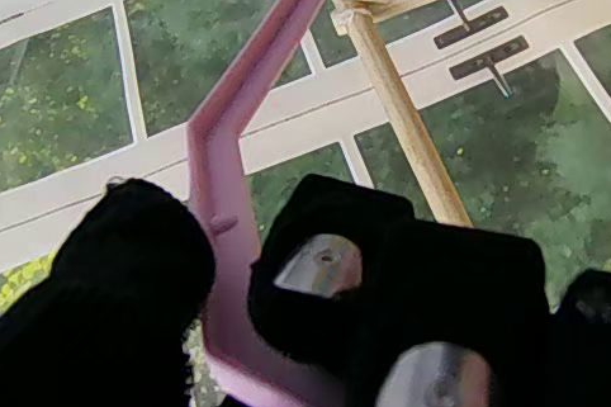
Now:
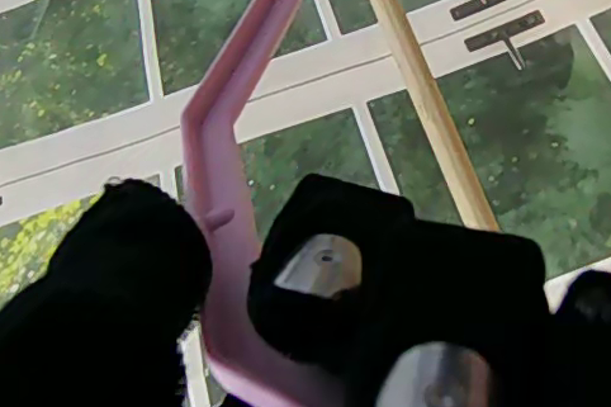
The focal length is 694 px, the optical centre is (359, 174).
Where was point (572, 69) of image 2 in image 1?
[558, 93]
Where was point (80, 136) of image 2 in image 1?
[63, 182]
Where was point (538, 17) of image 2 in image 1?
[522, 42]
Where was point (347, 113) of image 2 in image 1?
[335, 147]
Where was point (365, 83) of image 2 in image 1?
[351, 116]
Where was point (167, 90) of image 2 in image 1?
[151, 131]
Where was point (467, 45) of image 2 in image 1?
[452, 73]
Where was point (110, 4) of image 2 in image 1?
[90, 45]
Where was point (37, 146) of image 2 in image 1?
[20, 194]
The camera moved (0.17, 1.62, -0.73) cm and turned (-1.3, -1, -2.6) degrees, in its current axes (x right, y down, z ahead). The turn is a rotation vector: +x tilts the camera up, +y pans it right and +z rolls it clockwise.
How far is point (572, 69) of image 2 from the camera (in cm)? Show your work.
Same point in image 1: (558, 93)
Lens distortion: small
Corrected for the turn = (558, 93) rotated by (1.3, 1, 2.6) degrees = (576, 86)
Shift in y = 86 - 69 = 17 px
Pixels from centre = 86 - 174 = -88 px
Depth = (focal length * move down - pixels from centre * move ahead) / shift = (694 * 1.62 - (-88) * (-0.73)) / 17 = (1124.28 - 64.24) / 17 = 1060.04 / 17 = 62.4 cm
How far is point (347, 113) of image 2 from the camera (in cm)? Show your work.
Same point in image 1: (335, 147)
Lens distortion: small
Corrected for the turn = (335, 147) rotated by (1.3, 1, 2.6) degrees = (349, 130)
Shift in y = 130 - 113 = 17 px
Pixels from centre = 130 - 174 = -44 px
Depth = (focal length * move down - pixels from centre * move ahead) / shift = (694 * 1.62 - (-44) * (-0.73)) / 17 = (1124.28 - 32.12) / 17 = 1092.16 / 17 = 64.2 cm
